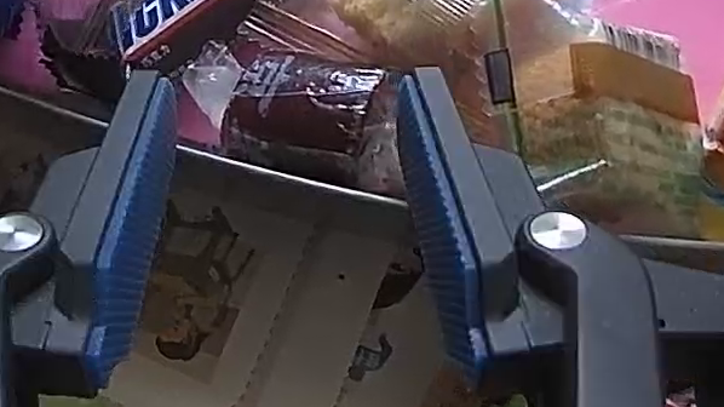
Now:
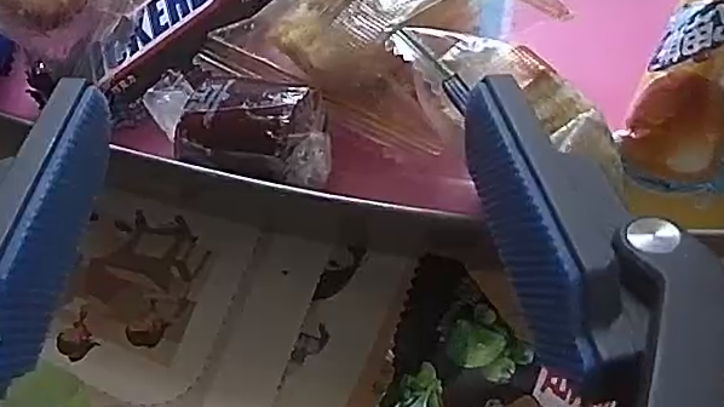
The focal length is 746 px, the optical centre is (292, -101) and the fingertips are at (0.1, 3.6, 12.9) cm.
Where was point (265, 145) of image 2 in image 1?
[335, 140]
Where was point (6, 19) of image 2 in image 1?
out of view
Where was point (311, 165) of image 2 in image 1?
[386, 162]
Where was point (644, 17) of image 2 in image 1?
out of view
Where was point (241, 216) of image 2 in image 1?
[292, 211]
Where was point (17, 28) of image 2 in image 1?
out of view
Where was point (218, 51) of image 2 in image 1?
[268, 18]
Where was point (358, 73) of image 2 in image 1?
[443, 52]
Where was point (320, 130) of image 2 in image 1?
[393, 118]
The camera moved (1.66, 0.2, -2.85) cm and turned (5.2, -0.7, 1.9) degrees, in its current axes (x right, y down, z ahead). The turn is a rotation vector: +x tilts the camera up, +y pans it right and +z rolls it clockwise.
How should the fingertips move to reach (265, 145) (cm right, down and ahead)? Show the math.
Match in image 1: (335, 140)
Lens distortion: small
Corrected for the turn = (335, 140) rotated by (-5.2, 0.7, -1.9) degrees = (355, 216)
Parallax in x = 355 - 265 = 90 px
Pixels from centre = 355 - 292 = 63 px
Depth = (focal length × move right - pixels from centre × move ahead) / parallax = (746 × 1.66 - 63 × (-2.85)) / 90 = (1238.36 - (-179.55)) / 90 = 1417.91 / 90 = 15.8 cm
Right of the camera ≈ -0.6 cm
Down from the camera ≈ 5.4 cm
Offset = (right, down, depth) - fingertips = (-0.6, 5.4, 15.8) - (0.1, 3.6, 12.9) = (-0.7, 1.8, 2.9) cm
Between the fingers? no
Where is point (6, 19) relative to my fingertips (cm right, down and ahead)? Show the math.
Match in image 1: out of view, so can't triangulate
Depth by eye ≈ 18.9 cm
Right of the camera ≈ -7.7 cm
Down from the camera ≈ 3.3 cm
Offset = (right, down, depth) - fingertips = (-7.7, 3.3, 18.9) - (0.1, 3.6, 12.9) = (-7.8, -0.3, 6.0) cm
Between the fingers? no
